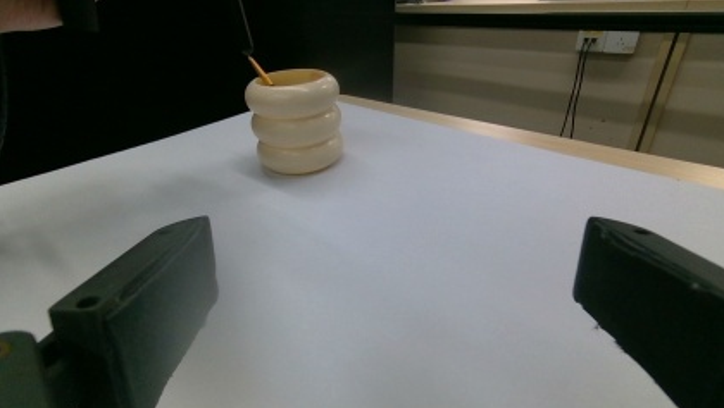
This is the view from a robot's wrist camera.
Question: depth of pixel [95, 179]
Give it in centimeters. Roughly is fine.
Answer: Roughly 45 cm.

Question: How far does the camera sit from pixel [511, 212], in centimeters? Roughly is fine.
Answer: Roughly 33 cm.

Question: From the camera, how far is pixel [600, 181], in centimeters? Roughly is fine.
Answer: Roughly 37 cm.

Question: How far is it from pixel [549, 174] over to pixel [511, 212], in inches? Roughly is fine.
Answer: Roughly 4 in.

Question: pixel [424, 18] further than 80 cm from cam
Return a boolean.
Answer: True

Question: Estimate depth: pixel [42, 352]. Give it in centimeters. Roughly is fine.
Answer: Roughly 5 cm.

